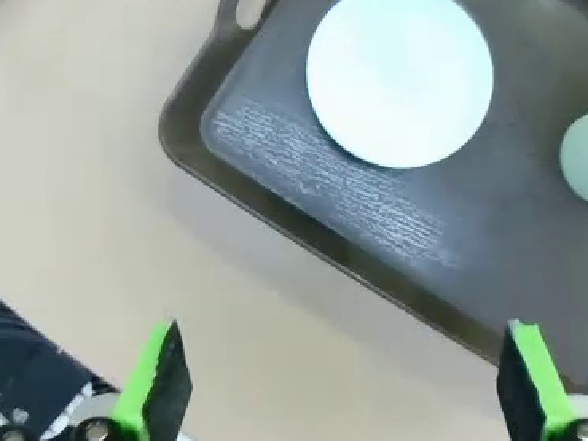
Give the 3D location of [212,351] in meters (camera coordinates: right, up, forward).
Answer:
(-0.057, -0.091, 0.393)

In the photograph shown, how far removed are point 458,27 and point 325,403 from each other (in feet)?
0.873

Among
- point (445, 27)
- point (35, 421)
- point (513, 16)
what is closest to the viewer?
point (445, 27)

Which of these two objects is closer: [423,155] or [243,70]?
[423,155]

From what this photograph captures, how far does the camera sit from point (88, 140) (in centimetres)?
39.0

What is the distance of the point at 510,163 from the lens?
1.256 ft

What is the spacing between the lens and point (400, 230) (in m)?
0.387

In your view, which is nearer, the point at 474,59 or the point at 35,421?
the point at 474,59

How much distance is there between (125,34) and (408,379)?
1.042 feet

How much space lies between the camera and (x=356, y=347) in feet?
1.287

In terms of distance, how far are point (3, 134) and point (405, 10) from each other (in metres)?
0.297

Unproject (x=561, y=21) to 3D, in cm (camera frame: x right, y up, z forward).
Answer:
(19.9, 14.7, 38.1)

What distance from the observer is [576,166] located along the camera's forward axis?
14.02 inches

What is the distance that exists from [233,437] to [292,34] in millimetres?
286

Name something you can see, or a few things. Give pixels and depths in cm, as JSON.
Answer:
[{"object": "blue bowl", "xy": [399, 75], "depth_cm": 32.9}]

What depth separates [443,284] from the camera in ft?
1.271

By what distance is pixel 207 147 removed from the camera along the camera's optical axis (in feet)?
1.267

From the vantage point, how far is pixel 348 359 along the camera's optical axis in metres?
0.392
